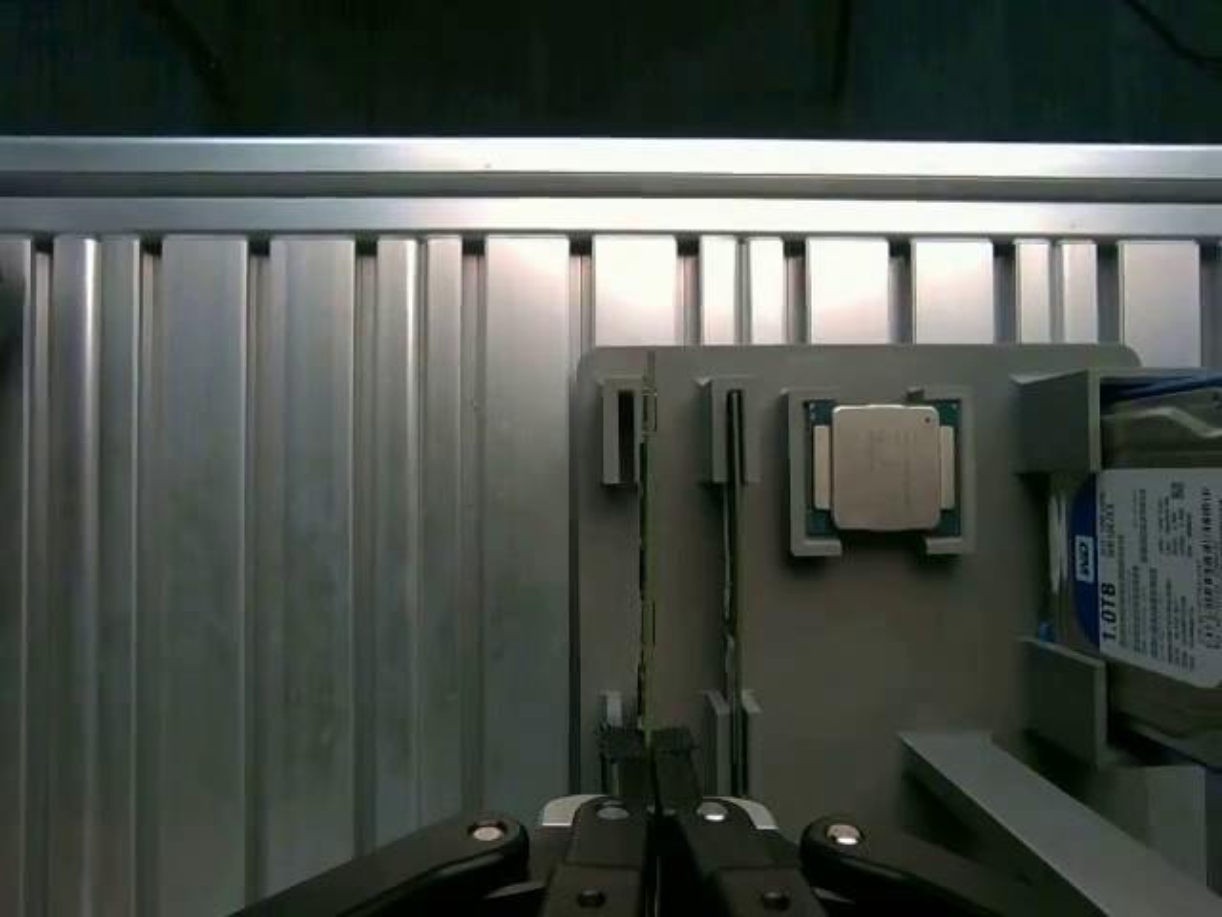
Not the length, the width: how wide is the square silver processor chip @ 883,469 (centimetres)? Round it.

Best guess: 4 centimetres.

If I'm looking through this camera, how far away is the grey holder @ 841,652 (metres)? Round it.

Around 0.27 metres.

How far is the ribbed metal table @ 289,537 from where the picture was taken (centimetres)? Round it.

27 centimetres from the camera.

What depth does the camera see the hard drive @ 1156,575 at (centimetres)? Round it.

Depth: 21 centimetres.

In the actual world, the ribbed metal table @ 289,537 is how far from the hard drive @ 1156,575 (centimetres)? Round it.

Straight line: 28 centimetres.

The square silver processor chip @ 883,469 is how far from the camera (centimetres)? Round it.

Estimated at 26 centimetres.

